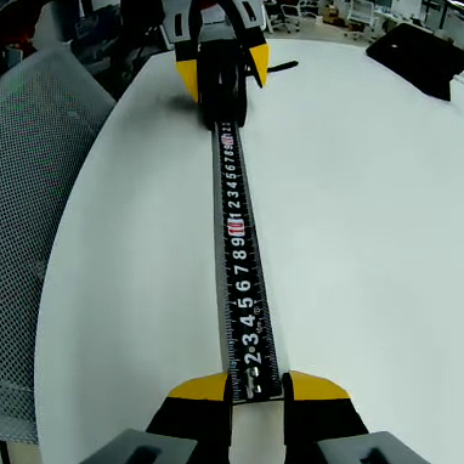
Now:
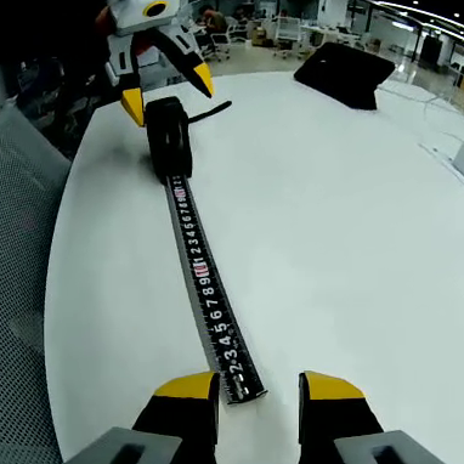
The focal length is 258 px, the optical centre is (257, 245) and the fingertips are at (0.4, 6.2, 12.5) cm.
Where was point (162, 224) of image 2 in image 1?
[202, 173]
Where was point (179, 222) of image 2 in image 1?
[220, 171]
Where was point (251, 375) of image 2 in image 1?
[269, 371]
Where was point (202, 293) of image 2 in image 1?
[231, 255]
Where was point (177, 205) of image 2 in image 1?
[222, 153]
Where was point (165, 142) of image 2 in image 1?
[217, 83]
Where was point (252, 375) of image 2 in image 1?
[270, 372]
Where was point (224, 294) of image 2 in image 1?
[257, 262]
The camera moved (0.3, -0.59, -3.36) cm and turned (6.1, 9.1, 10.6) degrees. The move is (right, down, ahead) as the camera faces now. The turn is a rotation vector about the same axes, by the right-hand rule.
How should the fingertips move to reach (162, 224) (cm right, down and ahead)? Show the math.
Match in image 1: (202, 173)
Lens distortion: too large to triangulate
Estimated depth ≈ 23.7 cm
Right of the camera ≈ -9.2 cm
Down from the camera ≈ -2.1 cm
Offset = (right, down, depth) - fingertips = (-9.2, -2.1, 23.7) - (0.4, 6.2, 12.5) = (-9.6, -8.3, 11.2) cm
Between the fingers? no
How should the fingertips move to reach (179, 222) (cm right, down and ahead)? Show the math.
Match in image 1: (220, 171)
Lens distortion: too large to triangulate
Estimated depth ≈ 22.6 cm
Right of the camera ≈ -7.1 cm
Down from the camera ≈ -2.0 cm
Offset = (right, down, depth) - fingertips = (-7.1, -2.0, 22.6) - (0.4, 6.2, 12.5) = (-7.5, -8.2, 10.1) cm
Between the fingers? no
